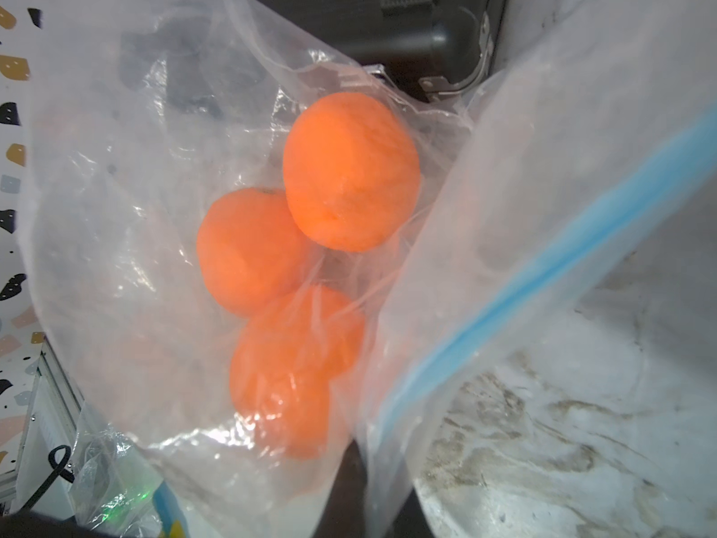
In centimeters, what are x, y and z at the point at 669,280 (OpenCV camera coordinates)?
(13.6, 0.5, 12.5)

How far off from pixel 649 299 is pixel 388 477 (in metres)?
0.139

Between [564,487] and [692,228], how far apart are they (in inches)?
4.92

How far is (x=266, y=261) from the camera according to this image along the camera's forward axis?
5.73 inches

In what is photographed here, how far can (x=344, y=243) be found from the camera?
13.4 cm

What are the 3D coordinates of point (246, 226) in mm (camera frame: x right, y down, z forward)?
(-53, -19, 147)

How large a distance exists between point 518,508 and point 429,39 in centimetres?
21.4

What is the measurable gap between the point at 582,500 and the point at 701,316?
94 millimetres

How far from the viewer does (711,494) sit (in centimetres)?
11.7

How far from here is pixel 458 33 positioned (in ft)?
0.399

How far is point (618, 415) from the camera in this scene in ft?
0.437

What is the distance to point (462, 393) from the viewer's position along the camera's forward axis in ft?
0.557

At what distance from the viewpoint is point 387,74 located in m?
0.143

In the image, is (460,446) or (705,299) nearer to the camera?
(705,299)

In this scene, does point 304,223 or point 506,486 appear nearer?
point 304,223

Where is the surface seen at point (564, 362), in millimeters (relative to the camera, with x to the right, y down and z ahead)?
(102, 43, 145)

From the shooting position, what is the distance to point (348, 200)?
122mm

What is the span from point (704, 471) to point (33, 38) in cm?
66.0

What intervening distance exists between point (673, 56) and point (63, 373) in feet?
2.337

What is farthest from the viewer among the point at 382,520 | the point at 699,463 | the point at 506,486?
the point at 506,486

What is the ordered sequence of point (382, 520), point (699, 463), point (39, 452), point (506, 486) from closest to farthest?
point (382, 520)
point (699, 463)
point (506, 486)
point (39, 452)

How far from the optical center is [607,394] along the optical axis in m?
0.136
